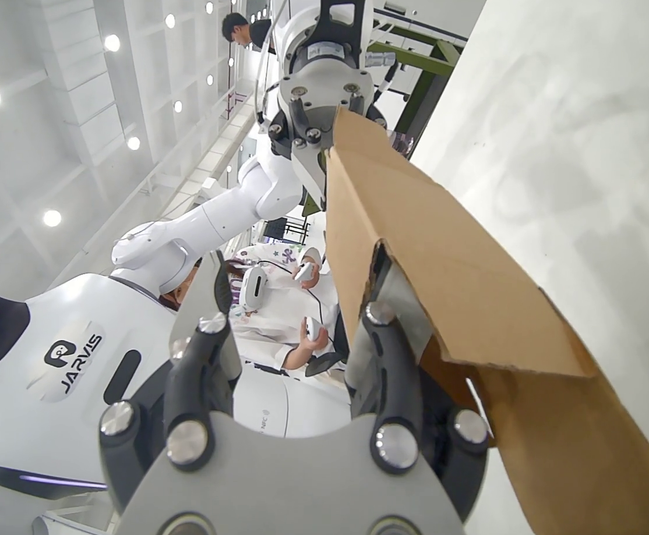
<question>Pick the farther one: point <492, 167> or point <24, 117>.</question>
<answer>Point <24, 117>.</answer>
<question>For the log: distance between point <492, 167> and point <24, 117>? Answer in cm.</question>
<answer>Around 529.4 centimeters.</answer>
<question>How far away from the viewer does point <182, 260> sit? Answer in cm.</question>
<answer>Around 54.9 centimeters.</answer>
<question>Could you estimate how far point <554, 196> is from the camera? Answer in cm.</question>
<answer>Around 24.4 centimeters.</answer>
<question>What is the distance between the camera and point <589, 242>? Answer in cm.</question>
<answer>Around 20.9 centimeters.</answer>
